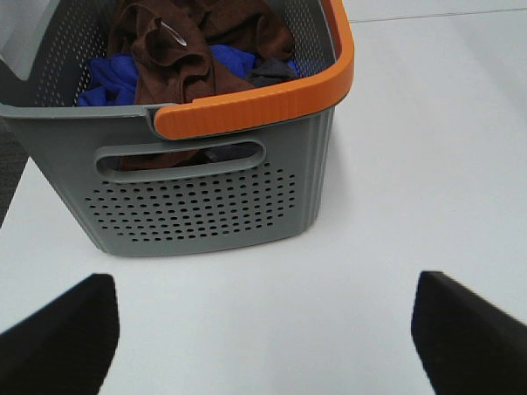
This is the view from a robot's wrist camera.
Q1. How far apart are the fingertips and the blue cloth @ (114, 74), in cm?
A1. Around 41.3 centimetres.

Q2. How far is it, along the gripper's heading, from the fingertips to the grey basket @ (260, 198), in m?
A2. Around 0.236 metres.

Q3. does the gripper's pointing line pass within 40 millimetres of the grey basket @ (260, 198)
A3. Nope.

